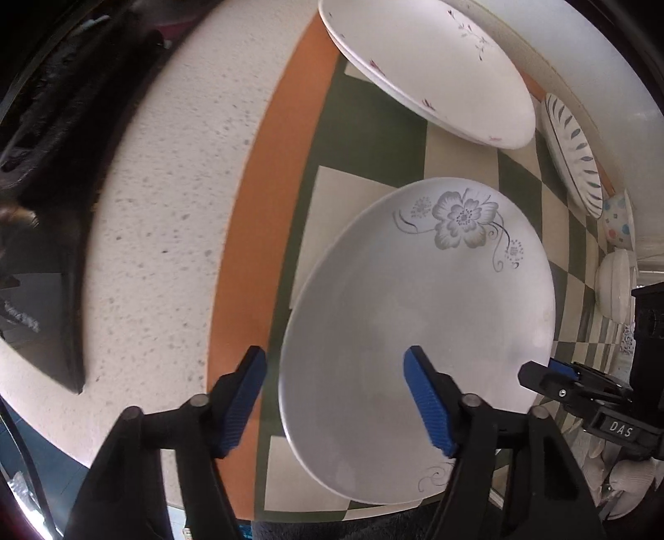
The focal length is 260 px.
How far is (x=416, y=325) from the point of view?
0.496 ft

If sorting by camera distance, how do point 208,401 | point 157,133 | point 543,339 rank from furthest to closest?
point 543,339, point 157,133, point 208,401

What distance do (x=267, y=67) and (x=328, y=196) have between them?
121mm

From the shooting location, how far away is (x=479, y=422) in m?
0.062

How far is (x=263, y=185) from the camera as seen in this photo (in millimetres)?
144

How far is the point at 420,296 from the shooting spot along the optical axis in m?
0.149

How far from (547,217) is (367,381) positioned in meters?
0.281

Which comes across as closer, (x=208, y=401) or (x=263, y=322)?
(x=208, y=401)

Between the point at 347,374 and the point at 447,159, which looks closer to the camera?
the point at 347,374

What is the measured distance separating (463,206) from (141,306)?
208 mm

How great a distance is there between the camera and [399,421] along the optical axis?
144 millimetres

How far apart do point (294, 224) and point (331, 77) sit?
12.6cm

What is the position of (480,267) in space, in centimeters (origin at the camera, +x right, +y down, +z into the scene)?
(10.0, -1.0, 15.2)

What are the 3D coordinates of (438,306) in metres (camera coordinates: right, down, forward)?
(0.068, 0.016, 0.153)

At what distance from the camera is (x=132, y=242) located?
124 mm

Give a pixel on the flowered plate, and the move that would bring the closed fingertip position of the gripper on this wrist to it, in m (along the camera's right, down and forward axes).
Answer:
[415, 332], offset (0.051, -0.003, 0.021)

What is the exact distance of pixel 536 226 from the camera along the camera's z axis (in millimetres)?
208

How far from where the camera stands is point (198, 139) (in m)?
0.132
